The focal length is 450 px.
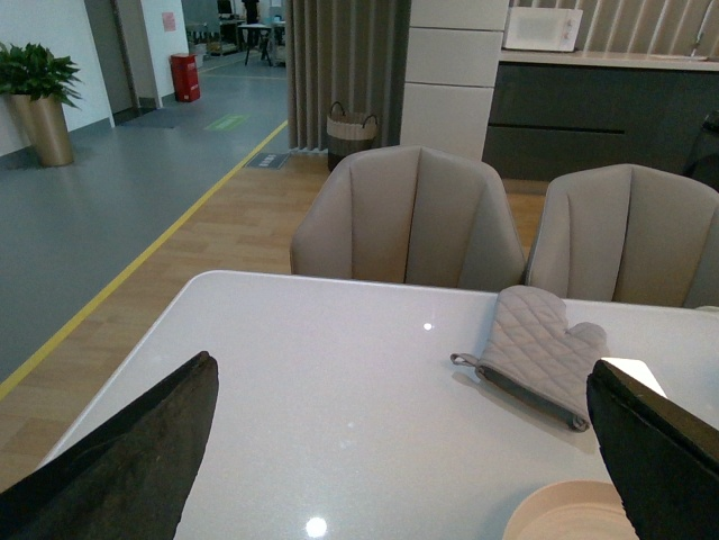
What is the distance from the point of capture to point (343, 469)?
18.52 inches

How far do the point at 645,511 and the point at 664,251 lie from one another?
3.125ft

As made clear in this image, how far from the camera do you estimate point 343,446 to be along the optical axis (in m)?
0.497

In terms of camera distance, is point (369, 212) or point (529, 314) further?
point (369, 212)

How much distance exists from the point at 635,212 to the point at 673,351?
322mm

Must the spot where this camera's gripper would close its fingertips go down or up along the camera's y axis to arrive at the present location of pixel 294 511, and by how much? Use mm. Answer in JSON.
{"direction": "down", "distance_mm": 205}

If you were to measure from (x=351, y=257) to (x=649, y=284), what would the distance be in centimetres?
59.8

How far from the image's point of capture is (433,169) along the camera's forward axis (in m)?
0.877

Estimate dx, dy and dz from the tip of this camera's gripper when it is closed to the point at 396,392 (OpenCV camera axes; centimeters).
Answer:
(3.8, 12.5, 46.9)

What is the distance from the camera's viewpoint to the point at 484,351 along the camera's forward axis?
588 millimetres

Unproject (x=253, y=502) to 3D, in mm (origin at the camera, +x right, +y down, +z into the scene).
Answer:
(-104, 221, 437)

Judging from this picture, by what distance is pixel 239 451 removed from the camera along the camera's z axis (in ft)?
1.601

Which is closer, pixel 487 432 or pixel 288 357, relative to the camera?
pixel 487 432

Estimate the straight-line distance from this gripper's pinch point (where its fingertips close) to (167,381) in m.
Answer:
0.048

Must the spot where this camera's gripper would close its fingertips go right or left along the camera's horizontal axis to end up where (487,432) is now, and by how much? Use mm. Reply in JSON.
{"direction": "right", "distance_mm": 139}

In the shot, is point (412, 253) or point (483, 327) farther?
point (412, 253)

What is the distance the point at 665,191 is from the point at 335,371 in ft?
2.374

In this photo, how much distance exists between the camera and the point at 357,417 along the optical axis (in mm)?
533

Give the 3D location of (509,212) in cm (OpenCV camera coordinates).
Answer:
(29.0, -12.4, 86.4)

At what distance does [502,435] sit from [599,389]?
45.8cm

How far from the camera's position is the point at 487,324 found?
2.278 feet

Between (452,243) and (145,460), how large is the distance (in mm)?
860

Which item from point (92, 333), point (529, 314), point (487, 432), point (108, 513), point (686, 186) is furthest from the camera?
point (92, 333)

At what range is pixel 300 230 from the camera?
892 mm

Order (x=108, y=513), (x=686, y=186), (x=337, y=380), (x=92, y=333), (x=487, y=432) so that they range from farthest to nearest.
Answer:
1. (x=92, y=333)
2. (x=686, y=186)
3. (x=337, y=380)
4. (x=487, y=432)
5. (x=108, y=513)

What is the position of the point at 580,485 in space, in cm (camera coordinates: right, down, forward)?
(20.9, 19.7, 42.0)

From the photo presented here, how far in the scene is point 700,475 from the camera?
0.070 metres
